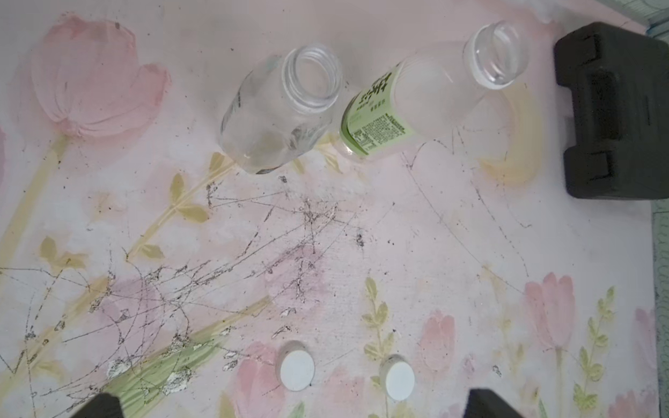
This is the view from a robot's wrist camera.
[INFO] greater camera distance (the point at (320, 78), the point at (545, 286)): The point at (545, 286).
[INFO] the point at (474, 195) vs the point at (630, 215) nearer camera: The point at (474, 195).
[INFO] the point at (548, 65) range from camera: 0.601 meters.
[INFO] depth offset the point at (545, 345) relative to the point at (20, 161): 0.267 meters.
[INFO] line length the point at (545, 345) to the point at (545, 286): 0.077 meters.
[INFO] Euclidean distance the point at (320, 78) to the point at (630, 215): 0.661 meters.
